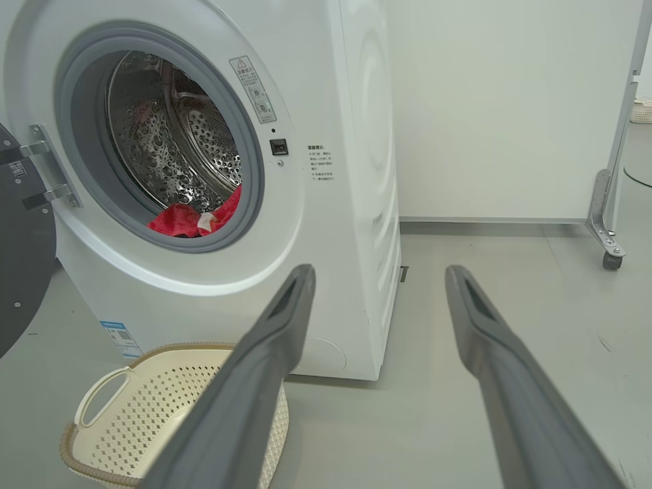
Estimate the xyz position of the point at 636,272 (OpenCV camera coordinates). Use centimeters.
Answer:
(85.9, 7.2, 82.4)

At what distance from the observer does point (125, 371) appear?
0.60 meters

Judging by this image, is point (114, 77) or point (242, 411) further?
point (114, 77)

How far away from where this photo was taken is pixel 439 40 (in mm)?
875

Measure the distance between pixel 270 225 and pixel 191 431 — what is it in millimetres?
483

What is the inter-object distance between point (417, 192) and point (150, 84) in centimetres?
76.1

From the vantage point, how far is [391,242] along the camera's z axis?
2.651 ft

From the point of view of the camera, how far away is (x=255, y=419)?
66 mm

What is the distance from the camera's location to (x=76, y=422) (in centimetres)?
49.9

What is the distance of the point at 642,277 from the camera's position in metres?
0.80

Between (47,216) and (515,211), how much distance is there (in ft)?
3.75

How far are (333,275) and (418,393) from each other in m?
0.32

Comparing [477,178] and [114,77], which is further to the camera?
[477,178]

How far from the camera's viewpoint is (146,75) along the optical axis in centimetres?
60.9

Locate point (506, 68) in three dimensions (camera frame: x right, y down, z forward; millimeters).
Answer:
(471, -466, 855)

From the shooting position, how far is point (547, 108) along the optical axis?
866mm

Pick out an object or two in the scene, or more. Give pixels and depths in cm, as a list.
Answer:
- castor leg [606,236]: 89.9 cm
- cream basket [155,414]: 64.0 cm
- white washing machine [354,170]: 46.1 cm

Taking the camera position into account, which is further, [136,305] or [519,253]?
[519,253]
